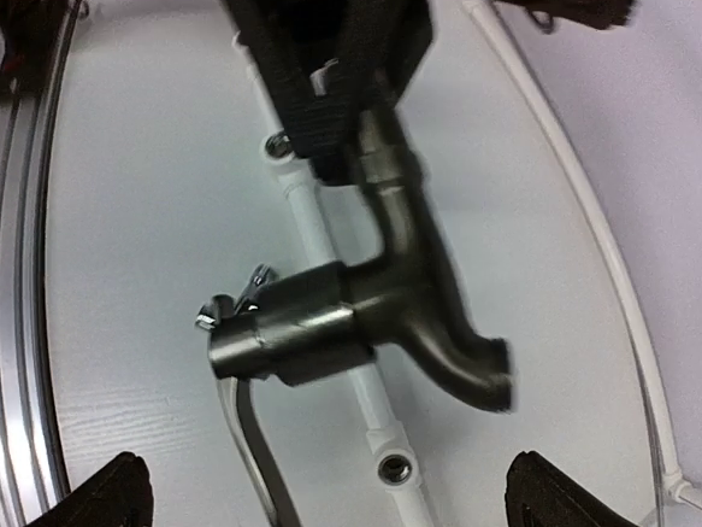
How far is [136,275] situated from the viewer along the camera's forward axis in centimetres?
34.8

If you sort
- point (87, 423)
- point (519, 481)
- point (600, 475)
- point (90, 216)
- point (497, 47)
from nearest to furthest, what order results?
point (519, 481) < point (87, 423) < point (90, 216) < point (600, 475) < point (497, 47)

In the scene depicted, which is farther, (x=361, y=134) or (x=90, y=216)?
(x=90, y=216)

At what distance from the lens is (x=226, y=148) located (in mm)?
414

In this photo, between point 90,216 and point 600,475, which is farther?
point 600,475

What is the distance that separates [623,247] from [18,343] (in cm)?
77.9

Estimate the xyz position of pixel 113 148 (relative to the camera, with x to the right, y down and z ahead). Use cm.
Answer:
(-24.9, -12.2, 37.8)

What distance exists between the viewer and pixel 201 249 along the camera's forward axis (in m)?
0.374

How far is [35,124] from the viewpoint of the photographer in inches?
13.81

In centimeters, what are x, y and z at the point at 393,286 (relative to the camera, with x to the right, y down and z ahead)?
(1.1, 0.6, 11.3)

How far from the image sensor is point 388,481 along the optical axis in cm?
30.5

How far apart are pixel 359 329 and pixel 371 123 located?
5.8 centimetres

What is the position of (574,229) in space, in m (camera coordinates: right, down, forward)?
(0.316, -0.049, 0.528)

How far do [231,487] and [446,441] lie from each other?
0.211m

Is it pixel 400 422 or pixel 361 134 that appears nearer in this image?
pixel 361 134

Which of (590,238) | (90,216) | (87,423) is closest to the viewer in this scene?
(87,423)

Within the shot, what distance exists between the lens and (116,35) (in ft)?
1.390

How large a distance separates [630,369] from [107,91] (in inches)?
30.26

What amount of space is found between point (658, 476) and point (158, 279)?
0.710m

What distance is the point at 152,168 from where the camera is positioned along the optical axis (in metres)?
0.384

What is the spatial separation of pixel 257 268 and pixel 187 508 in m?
0.231

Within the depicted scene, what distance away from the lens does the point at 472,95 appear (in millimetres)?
552

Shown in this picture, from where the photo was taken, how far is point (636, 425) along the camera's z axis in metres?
0.462
